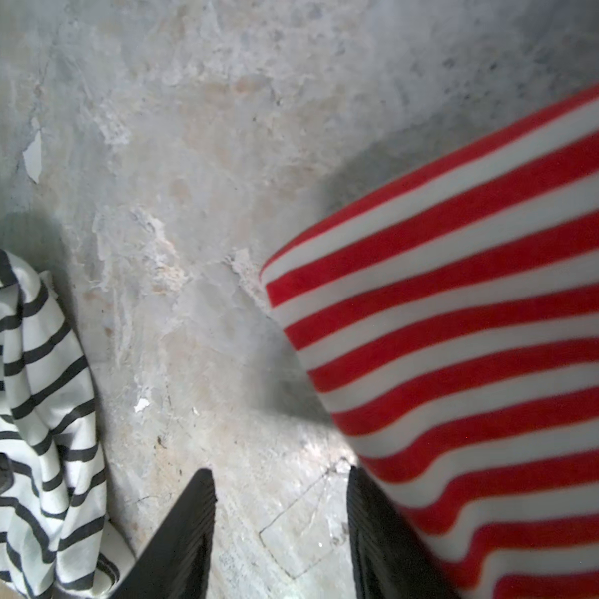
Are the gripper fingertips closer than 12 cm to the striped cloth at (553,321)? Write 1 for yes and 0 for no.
1
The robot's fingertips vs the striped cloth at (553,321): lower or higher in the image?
lower
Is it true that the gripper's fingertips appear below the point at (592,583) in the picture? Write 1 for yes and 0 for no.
0
